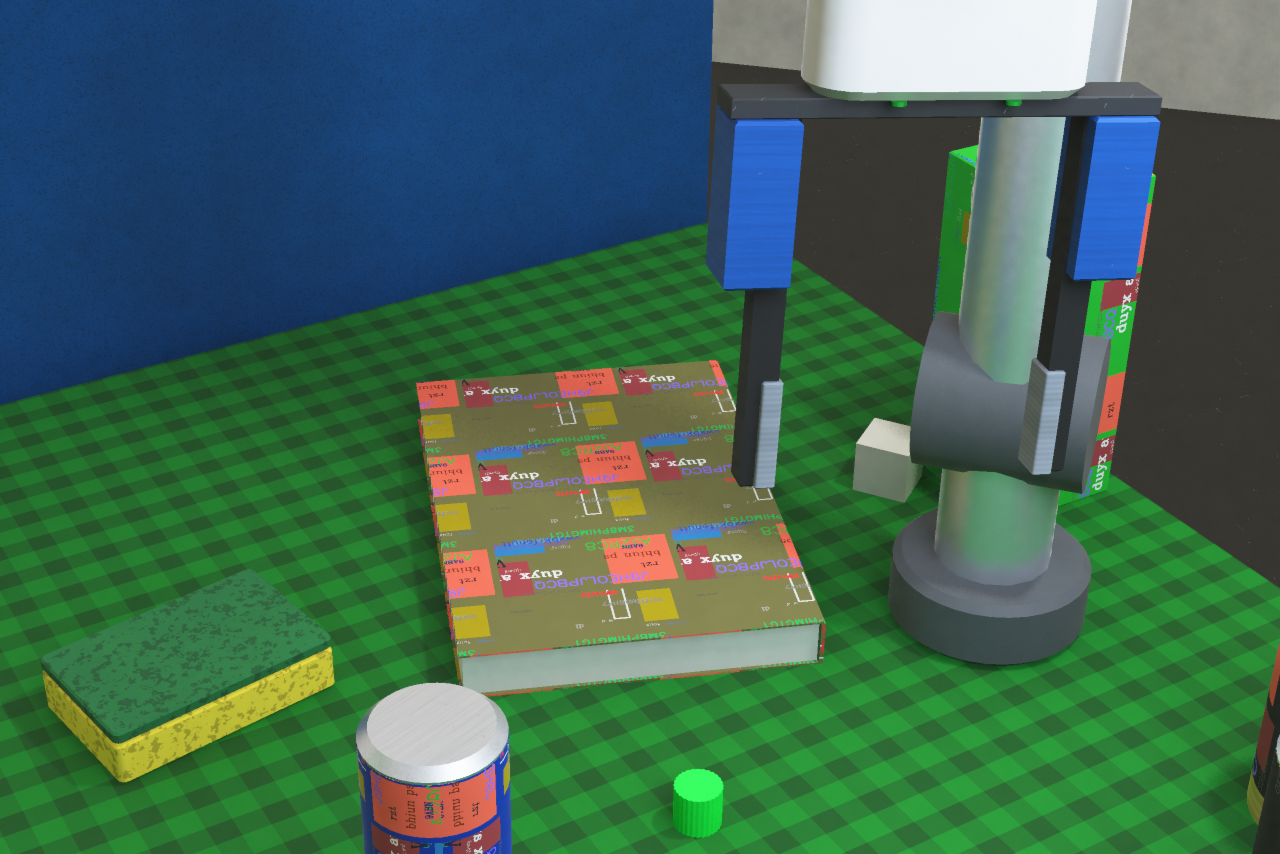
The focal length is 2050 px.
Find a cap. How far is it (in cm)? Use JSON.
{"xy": [697, 803], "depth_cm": 85.0}
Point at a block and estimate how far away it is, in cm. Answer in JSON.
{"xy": [885, 461], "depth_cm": 107.1}
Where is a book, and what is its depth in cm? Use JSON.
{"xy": [606, 532], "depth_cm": 100.8}
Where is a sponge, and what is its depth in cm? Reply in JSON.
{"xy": [187, 673], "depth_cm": 90.3}
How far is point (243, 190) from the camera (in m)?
1.227
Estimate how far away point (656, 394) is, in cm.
112.3
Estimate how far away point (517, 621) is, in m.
0.946
